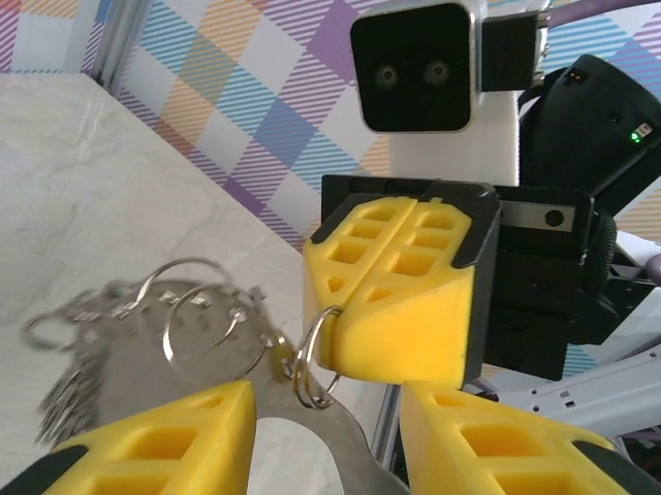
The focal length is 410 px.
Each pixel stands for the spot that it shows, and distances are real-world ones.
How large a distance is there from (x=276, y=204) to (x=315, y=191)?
83 millimetres

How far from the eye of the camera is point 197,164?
775 millimetres

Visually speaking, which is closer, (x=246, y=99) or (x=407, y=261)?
(x=407, y=261)

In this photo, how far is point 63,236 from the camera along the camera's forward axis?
440 millimetres

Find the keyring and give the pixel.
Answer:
(186, 265)

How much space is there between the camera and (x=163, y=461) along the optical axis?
6.0cm

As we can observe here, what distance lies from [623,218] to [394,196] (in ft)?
1.97

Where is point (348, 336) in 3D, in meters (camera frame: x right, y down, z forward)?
(0.005, 0.020, 0.092)

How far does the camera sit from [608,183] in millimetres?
197

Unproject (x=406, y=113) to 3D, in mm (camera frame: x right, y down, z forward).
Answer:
(30, -49, 147)

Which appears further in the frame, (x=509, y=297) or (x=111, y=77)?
(x=111, y=77)

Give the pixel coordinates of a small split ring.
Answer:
[313, 366]

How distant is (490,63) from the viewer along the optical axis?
13.3 cm

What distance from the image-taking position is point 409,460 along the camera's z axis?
0.09 m

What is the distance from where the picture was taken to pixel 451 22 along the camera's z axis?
0.407 ft

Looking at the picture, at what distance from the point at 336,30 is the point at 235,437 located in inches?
25.62

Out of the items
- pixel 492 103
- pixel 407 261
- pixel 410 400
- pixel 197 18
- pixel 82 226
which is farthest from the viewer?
pixel 197 18

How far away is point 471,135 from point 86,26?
0.75m

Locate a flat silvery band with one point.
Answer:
[344, 440]

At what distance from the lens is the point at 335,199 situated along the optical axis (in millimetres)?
173
